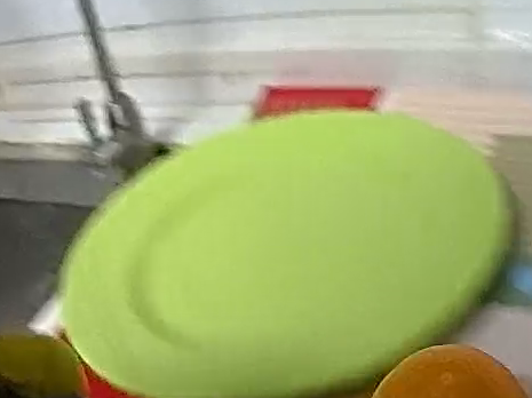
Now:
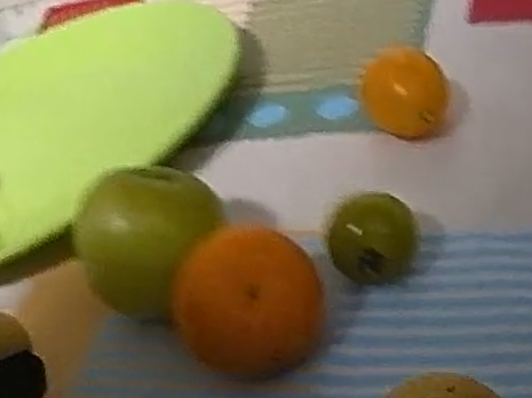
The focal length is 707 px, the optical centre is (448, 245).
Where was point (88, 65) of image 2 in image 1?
[321, 170]
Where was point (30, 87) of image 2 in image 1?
[254, 179]
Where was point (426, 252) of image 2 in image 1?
out of view
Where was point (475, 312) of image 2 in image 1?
out of view
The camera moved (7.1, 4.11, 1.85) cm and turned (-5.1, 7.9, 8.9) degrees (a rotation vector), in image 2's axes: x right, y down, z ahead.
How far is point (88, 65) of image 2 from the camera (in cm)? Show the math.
Same point in image 1: (321, 170)
Lens distortion: too large to triangulate
Estimated depth ≈ 35.2 cm
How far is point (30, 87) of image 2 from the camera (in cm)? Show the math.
Same point in image 1: (254, 179)
Lens distortion: too large to triangulate
Estimated depth ≈ 34.8 cm
